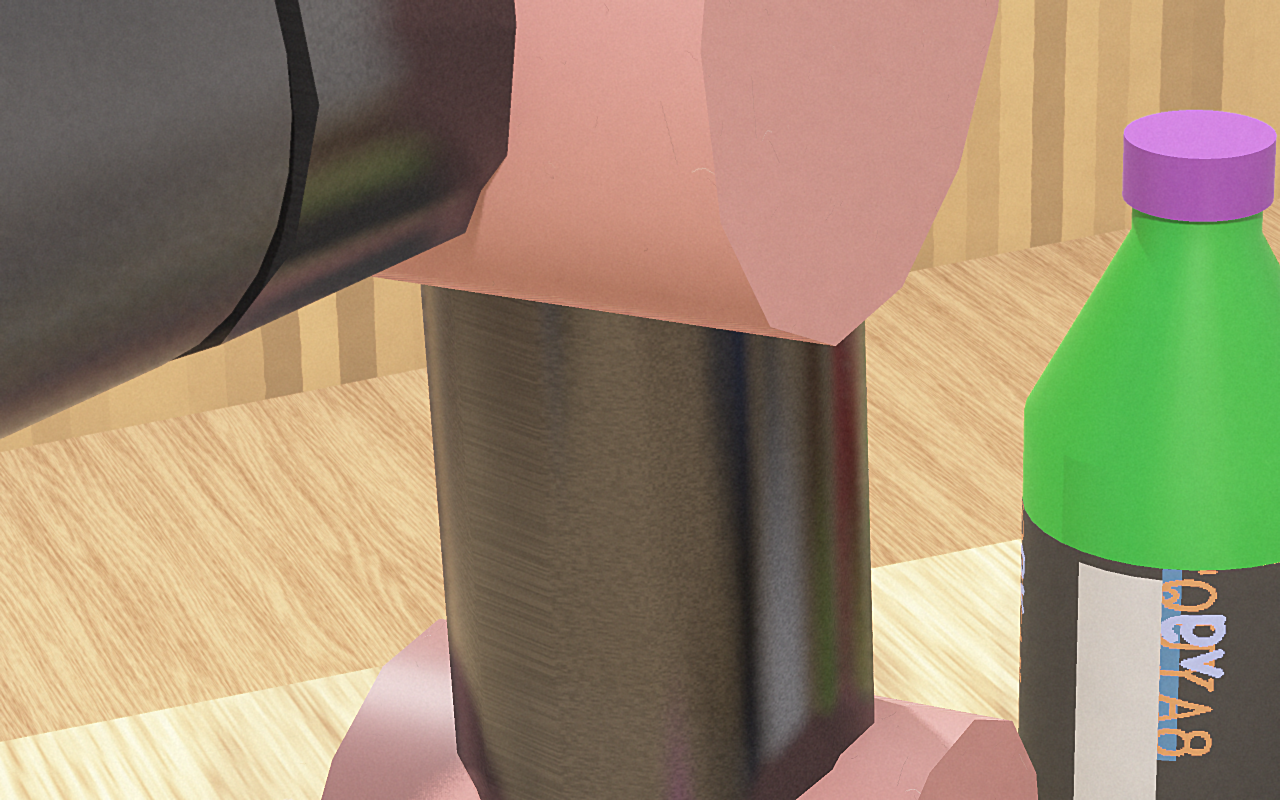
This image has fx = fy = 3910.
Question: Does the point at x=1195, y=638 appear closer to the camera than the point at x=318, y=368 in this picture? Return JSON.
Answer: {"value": true}

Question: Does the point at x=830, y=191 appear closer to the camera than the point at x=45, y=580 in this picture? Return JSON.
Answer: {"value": true}

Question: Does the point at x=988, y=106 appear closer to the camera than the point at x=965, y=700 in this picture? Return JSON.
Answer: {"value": false}

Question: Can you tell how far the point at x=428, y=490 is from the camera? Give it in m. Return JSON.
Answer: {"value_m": 3.03}

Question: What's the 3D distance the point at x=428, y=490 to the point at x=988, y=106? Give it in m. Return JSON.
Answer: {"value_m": 0.69}

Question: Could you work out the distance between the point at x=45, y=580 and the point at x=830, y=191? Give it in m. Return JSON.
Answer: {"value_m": 2.53}

